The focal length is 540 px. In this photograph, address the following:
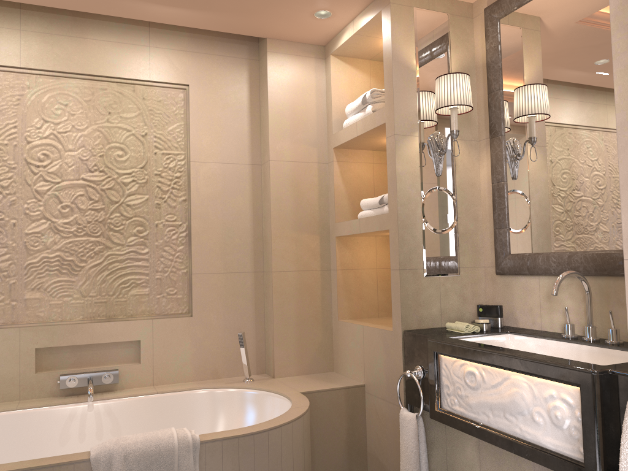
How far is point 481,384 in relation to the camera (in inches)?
78.5

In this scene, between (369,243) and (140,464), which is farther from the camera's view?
(369,243)

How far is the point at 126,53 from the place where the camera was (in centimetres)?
300

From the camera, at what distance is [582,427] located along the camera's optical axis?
1574mm

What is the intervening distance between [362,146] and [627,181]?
2.05 m

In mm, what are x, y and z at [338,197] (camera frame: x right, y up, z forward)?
(143, 226, 3204)

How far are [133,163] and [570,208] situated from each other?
2.21 meters

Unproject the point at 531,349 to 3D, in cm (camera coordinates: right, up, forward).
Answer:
(91, -48, 227)

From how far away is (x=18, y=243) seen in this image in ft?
9.05

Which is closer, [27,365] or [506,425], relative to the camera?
[506,425]

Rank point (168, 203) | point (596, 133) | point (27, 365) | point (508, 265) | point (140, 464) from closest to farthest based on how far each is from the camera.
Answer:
1. point (140, 464)
2. point (596, 133)
3. point (508, 265)
4. point (27, 365)
5. point (168, 203)

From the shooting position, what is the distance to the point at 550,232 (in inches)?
91.6

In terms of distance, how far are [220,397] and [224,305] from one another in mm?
522

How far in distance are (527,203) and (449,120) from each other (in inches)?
22.6

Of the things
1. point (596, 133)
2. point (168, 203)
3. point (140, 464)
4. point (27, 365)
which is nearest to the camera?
point (140, 464)

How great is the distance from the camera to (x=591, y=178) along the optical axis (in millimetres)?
2137

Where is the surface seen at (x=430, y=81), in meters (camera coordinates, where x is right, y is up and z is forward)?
(0.57, 0.75, 2.67)

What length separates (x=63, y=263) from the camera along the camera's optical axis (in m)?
2.83

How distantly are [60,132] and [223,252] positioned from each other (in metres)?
1.07

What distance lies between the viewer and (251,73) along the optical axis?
327 centimetres

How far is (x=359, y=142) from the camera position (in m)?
3.08

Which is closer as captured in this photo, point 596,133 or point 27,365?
point 596,133

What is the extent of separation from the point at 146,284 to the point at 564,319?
2100mm
